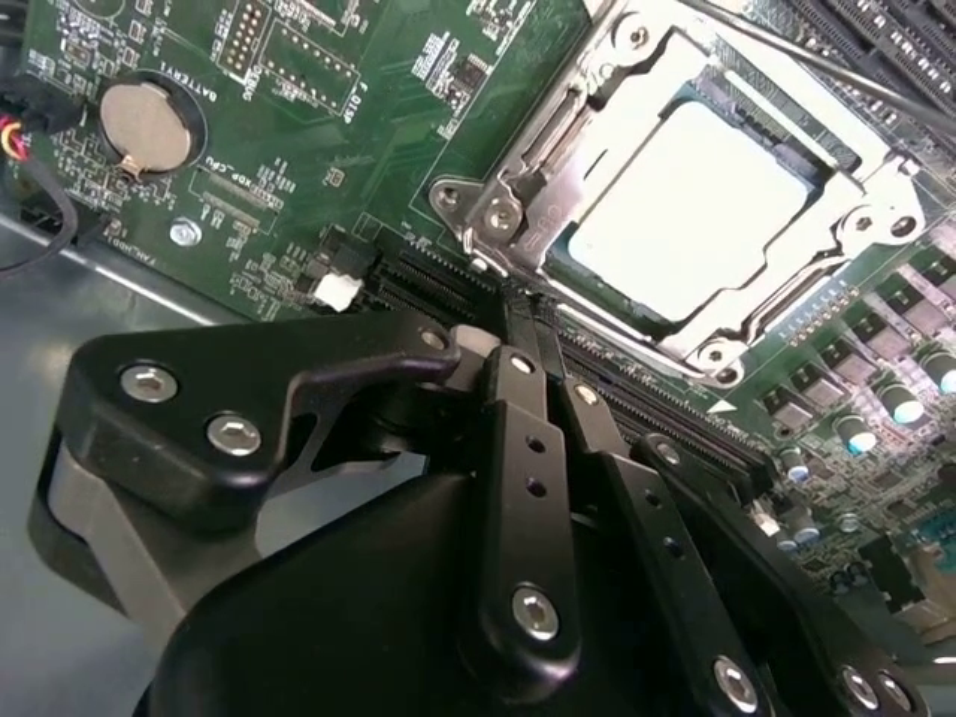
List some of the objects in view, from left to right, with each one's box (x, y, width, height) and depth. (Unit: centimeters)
1. black cable connector: [0, 75, 84, 61]; 12.6 cm
2. green motherboard: [24, 0, 932, 578]; 13.4 cm
3. black memory slot: [363, 248, 127, 79]; 15.3 cm
4. metal CPU socket bracket: [429, 0, 497, 387]; 13.3 cm
5. black memory slot: [562, 339, 203, 136]; 17.8 cm
6. cylindrical capacitor: [775, 530, 23, 23]; 20.0 cm
7. cylindrical capacitor: [778, 448, 33, 34]; 18.1 cm
8. cylindrical capacitor: [786, 506, 36, 41]; 19.8 cm
9. cylindrical capacitor: [828, 571, 23, 25]; 21.9 cm
10. cylindrical capacitor: [834, 415, 43, 39]; 17.2 cm
11. cylindrical capacitor: [836, 512, 26, 23]; 20.1 cm
12. cylindrical capacitor: [845, 562, 24, 25]; 21.6 cm
13. cylindrical capacitor: [877, 384, 48, 42]; 16.2 cm
14. cylindrical capacitor: [920, 353, 36, 41]; 15.8 cm

